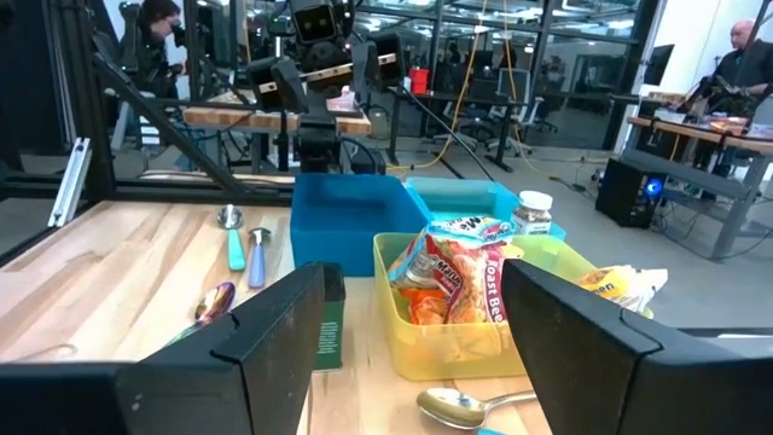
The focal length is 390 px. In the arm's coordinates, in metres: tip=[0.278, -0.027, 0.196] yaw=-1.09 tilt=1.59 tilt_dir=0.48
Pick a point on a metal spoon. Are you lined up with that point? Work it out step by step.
Metal spoon: at (457, 410)
Spot straight below the gripper: below the image
Gap right in the image ≈ 0.059 m
Gap up in the image ≈ 0.145 m
Image right, in the arm's axes = (cos(yaw), sin(yaw)) = (cos(-1.09), sin(-1.09)) = (0.462, -0.887)
Image up, in the arm's axes = (-sin(yaw), cos(yaw)) = (0.887, 0.462)
Move = gap right × image right + gap up × image up = 0.059 × (0.462, -0.887) + 0.145 × (0.887, 0.462) = (0.156, 0.015) m
Goal = tip + move = (0.278, -0.027) + (0.156, 0.015) = (0.434, -0.012) m
Length of the move = √(0.156² + 0.015²) = 0.157 m
Lined up (within 0.02 m)? 0.157 ≥ 0.02, so no
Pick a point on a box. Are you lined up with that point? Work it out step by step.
Box: at (425, 346)
Spot straight below the gripper: below the image
Gap right in the image ≈ 0.035 m
Gap up in the image ≈ 0.186 m
Image right, in the arm's axes = (cos(yaw), sin(yaw)) = (cos(-1.09), sin(-1.09)) = (0.462, -0.887)
Image up, in the arm's axes = (-sin(yaw), cos(yaw)) = (0.887, 0.462)
Move = gap right × image right + gap up × image up = 0.035 × (0.462, -0.887) + 0.186 × (0.887, 0.462) = (0.181, 0.055) m
Goal = tip + move = (0.278, -0.027) + (0.181, 0.055) = (0.459, 0.028) m
Length of the move = √(0.181² + 0.055²) = 0.189 m
Lined up (within 0.02 m)? 0.189 ≥ 0.02, so no
